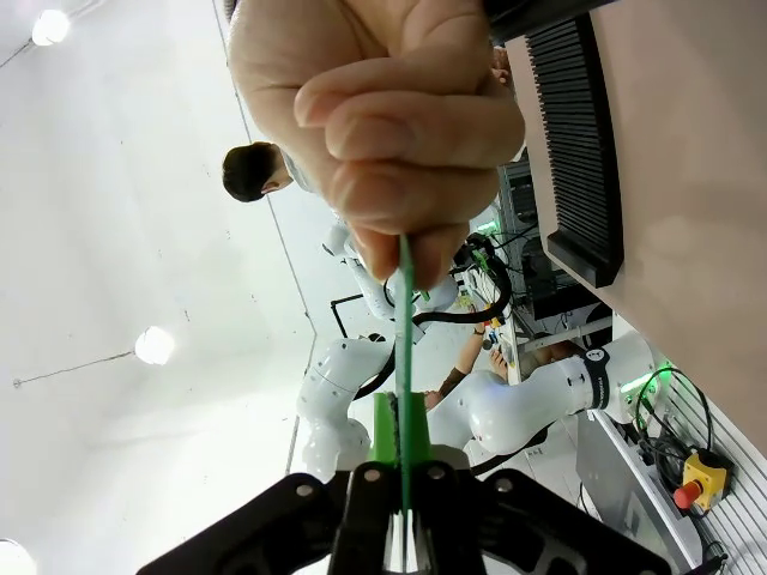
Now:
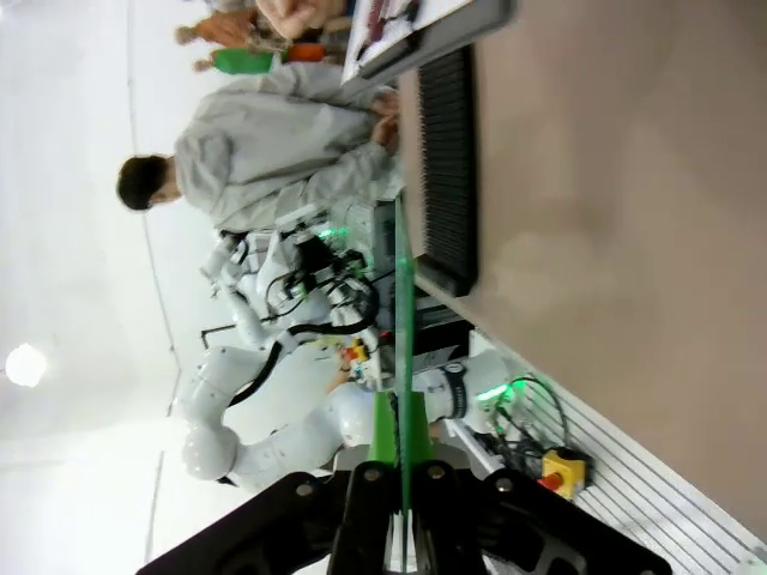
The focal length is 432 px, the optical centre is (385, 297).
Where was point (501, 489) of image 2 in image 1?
on the gripper
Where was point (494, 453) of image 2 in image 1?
[632, 441]
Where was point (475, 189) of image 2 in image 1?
[611, 159]
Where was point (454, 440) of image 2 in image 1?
[591, 423]
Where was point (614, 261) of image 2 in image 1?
out of view
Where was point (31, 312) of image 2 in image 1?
[159, 294]
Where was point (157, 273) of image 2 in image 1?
[284, 244]
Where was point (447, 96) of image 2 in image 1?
[565, 48]
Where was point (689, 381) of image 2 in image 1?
out of view
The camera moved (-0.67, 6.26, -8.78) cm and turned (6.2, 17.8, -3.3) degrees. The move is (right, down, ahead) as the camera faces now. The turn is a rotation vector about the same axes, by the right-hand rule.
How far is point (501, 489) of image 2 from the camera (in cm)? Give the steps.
Match in image 1: it moves with the camera, so can't triangulate
Depth: about 9.8 cm
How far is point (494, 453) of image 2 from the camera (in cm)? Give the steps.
Match in image 1: (632, 441)
Lens distortion: too large to triangulate
Depth: about 103.6 cm
